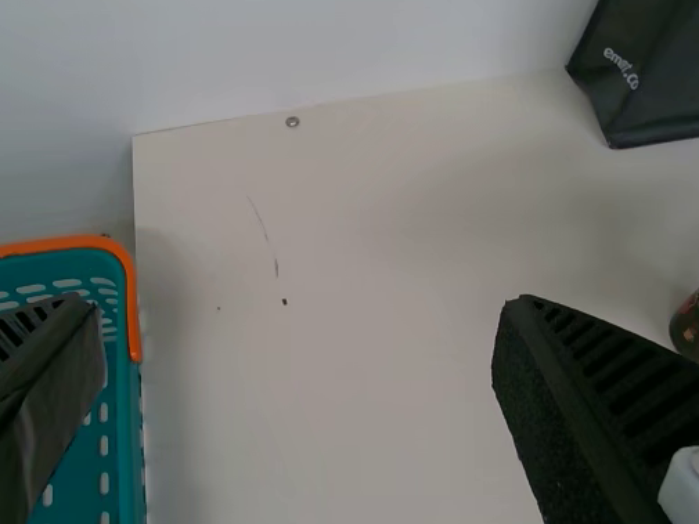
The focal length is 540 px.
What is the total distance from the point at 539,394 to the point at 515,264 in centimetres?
42.3

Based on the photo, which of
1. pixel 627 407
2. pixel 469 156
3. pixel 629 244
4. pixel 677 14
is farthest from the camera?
pixel 469 156

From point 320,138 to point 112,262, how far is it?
24.3 cm

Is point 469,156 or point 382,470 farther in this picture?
point 469,156

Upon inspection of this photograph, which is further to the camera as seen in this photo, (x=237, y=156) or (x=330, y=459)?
(x=237, y=156)

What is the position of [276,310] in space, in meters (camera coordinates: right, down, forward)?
(-0.065, 0.042, 0.473)

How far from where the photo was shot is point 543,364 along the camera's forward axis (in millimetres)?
93

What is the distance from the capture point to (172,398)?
435mm

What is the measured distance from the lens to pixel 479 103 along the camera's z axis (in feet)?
1.937

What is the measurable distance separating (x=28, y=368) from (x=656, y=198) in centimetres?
57.7

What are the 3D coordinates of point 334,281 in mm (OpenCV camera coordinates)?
(-14, 17, 487)

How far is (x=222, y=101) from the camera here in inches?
21.56

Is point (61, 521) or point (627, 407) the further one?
point (61, 521)

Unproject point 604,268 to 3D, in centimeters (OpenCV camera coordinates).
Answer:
(23.2, 0.6, 49.7)

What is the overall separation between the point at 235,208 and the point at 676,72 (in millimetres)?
426

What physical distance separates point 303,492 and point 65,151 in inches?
16.44

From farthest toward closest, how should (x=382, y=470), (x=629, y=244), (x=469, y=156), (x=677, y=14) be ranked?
(x=469, y=156) → (x=629, y=244) → (x=677, y=14) → (x=382, y=470)

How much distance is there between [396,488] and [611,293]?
25.7cm

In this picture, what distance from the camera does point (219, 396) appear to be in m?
0.437

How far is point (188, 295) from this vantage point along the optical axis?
47.8 cm

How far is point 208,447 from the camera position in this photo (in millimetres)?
417

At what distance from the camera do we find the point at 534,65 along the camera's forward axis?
1.993 feet

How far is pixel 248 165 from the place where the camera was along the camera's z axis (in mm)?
545
